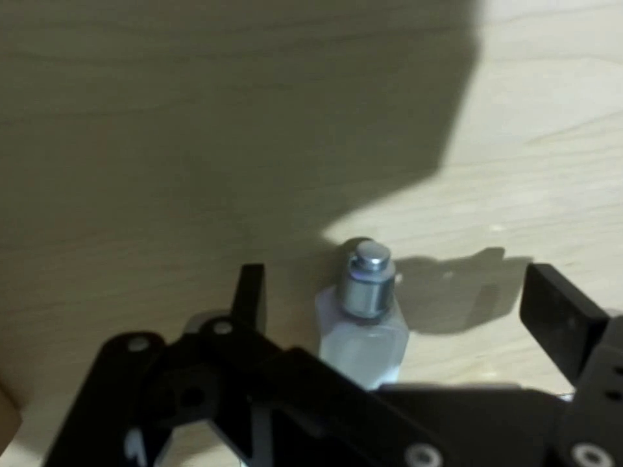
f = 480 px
Q1. Which is further into the scene, the spot at (614, 307) or the bottle at (366, 324)?
A1. Comparing how far the spot at (614, 307) and the bottle at (366, 324) are from the camera, the farther is the spot at (614, 307).

Q2. distance from camera to the spot at (273, 209), in millimetres?
A2. The spot at (273, 209) appears at a camera distance of 151 mm.

Q3. How far off is the spot at (147, 222) from the table at (590, 162), in millimetres?
A3. As the crow flies, the table at (590, 162) to the spot at (147, 222) is 145 mm.

